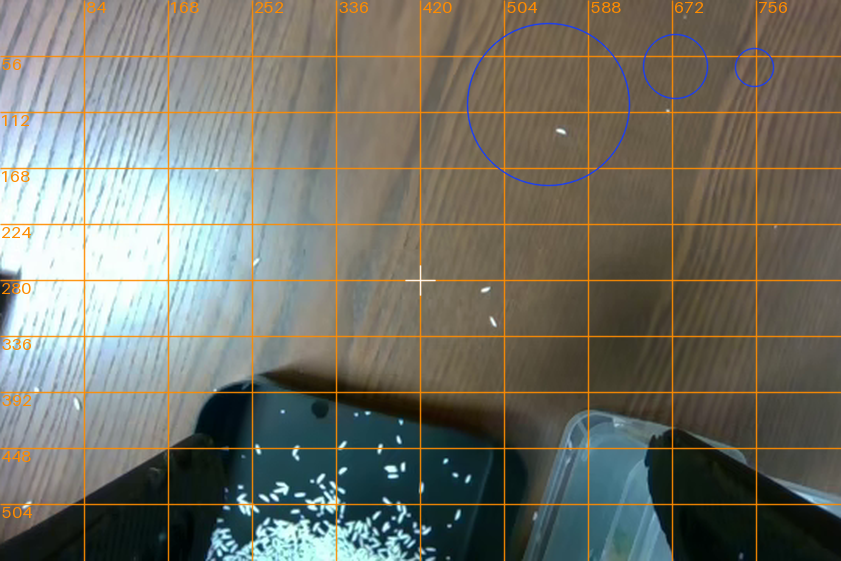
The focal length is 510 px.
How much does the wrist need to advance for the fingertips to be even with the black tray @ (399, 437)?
6.8 inches.

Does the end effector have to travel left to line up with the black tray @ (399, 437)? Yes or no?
Yes.

